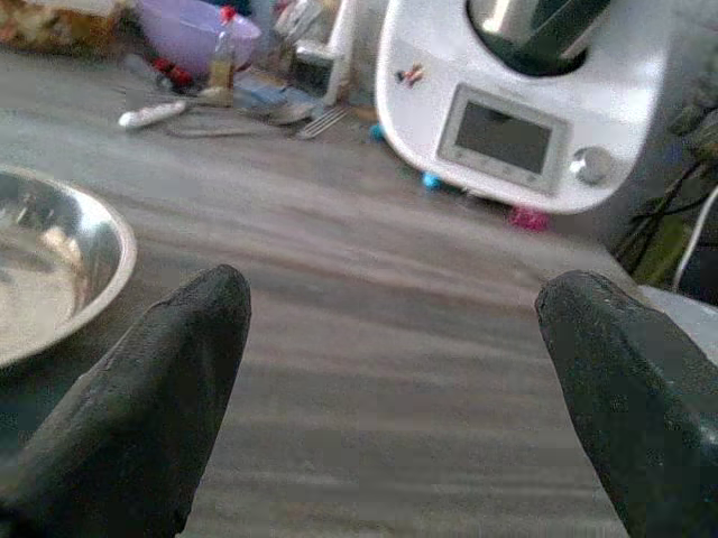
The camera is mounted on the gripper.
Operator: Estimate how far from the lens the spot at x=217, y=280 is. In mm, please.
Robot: about 92 millimeters
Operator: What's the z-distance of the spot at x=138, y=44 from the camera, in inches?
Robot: about 19.4 inches
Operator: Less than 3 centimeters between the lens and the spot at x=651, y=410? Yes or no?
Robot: no
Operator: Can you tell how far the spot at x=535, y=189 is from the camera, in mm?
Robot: about 434 millimeters
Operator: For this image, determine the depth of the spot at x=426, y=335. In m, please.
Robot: about 0.246 meters
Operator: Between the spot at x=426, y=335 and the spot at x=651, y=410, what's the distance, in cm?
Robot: about 18.4 centimeters
